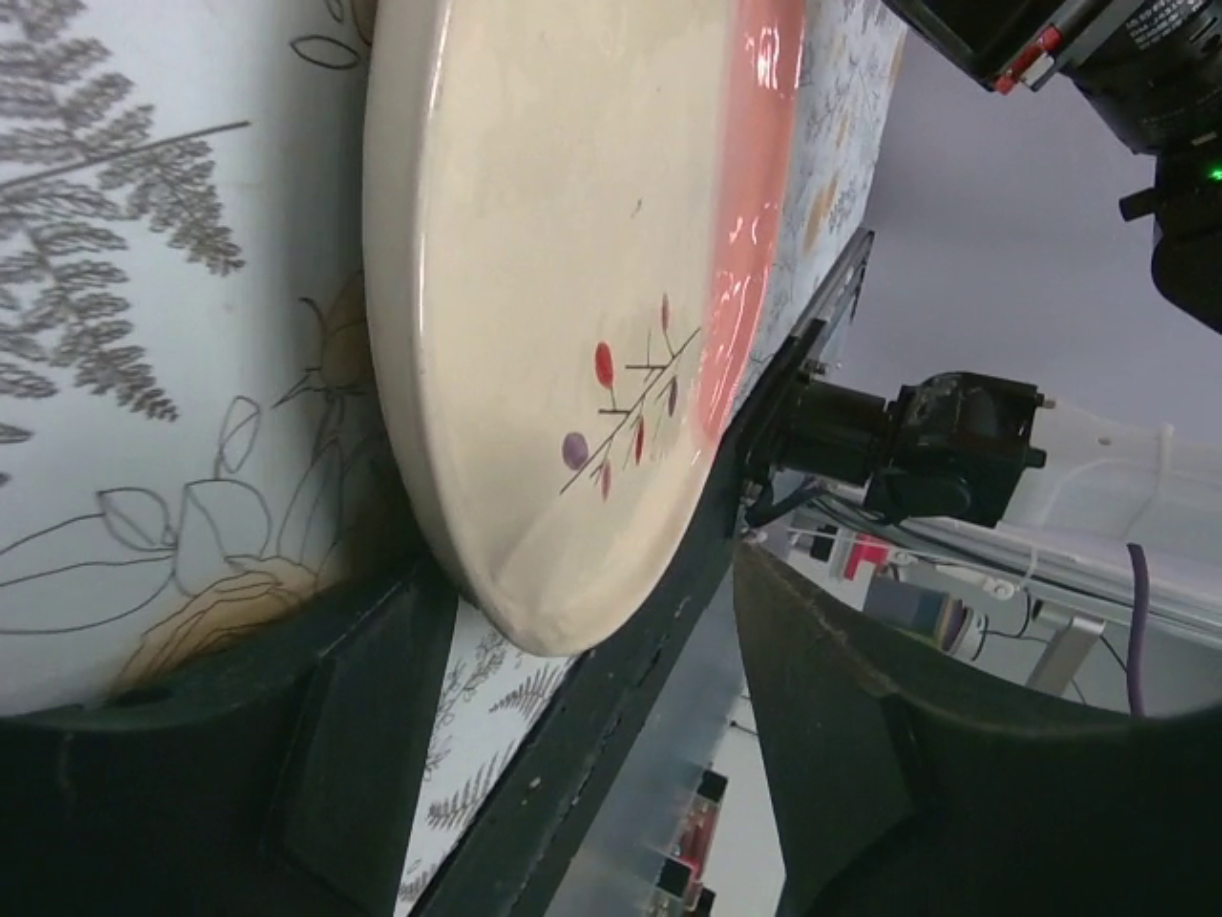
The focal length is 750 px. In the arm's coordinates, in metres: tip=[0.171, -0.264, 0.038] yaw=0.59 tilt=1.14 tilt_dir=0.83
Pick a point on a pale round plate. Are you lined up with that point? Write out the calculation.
Pale round plate: pixel (575, 163)
Going straight down, the gripper lands at: (524, 534)
Gap right in the image ≈ 0.035 m
Gap up in the image ≈ 0.065 m
Image right, in the arm's axes = (cos(yaw), sin(yaw)) = (cos(0.59), sin(0.59)) = (0.831, 0.556)
Image up, in the arm's axes = (-sin(yaw), cos(yaw)) = (-0.556, 0.831)
Move = gap right * image right + gap up * image up = 0.035 * (0.831, 0.556) + 0.065 * (-0.556, 0.831) = (-0.007, 0.073) m
New position = tip + move = (0.171, -0.264) + (-0.007, 0.073) = (0.164, -0.191) m
Length of the move = sqrt((-0.007)^2 + 0.073^2) = 0.073 m
Lined up (within 0.02 m)? 0.073 >= 0.02, so no
